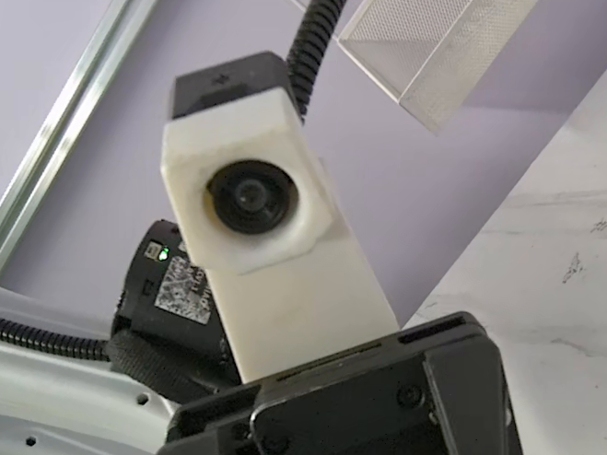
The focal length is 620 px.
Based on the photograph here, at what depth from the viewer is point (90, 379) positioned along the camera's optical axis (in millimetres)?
336

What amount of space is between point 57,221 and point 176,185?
0.59m

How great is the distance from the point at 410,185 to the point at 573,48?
22.4 centimetres

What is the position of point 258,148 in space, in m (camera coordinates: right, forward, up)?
(-0.008, 0.143, 0.015)

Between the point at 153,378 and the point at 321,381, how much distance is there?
0.377 feet

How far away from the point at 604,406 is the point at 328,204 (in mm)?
346

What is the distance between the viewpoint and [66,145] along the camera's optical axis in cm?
65.9

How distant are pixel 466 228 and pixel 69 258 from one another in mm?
437

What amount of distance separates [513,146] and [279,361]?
58.2cm

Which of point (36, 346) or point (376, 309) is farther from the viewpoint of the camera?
point (36, 346)

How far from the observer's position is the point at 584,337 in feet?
1.48

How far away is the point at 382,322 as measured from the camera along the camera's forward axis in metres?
0.18

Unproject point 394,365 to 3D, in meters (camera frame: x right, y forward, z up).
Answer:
(0.026, 0.167, -0.036)

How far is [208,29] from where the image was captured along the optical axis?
25.35 inches

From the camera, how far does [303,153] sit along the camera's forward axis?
144mm

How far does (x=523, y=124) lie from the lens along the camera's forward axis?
2.275 ft

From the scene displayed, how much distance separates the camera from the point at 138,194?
2.272 ft

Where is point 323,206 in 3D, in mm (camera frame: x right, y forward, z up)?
(6, 149, 4)

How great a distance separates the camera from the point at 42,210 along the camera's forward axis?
69.3 centimetres
